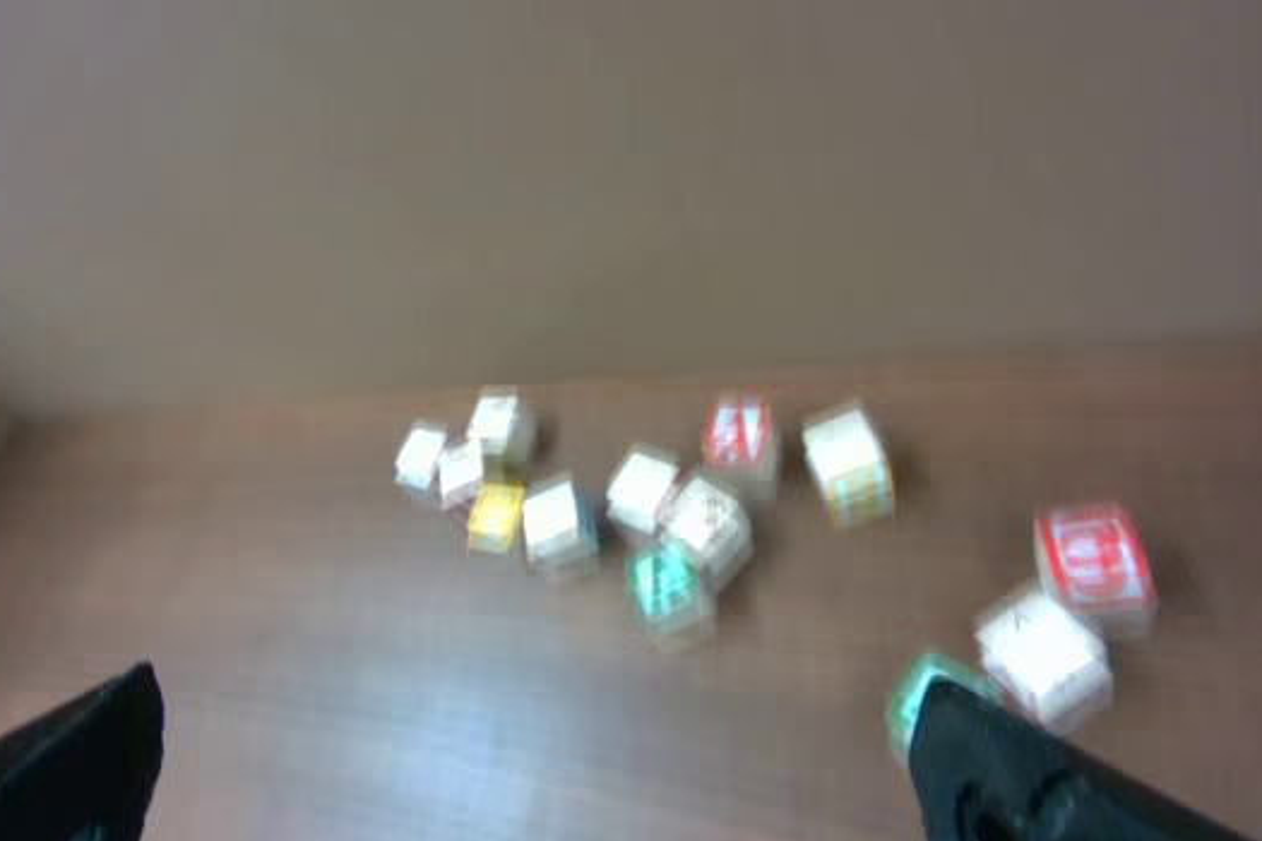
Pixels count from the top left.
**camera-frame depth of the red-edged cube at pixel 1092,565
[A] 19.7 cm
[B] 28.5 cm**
B

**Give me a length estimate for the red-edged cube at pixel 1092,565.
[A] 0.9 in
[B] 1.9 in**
B

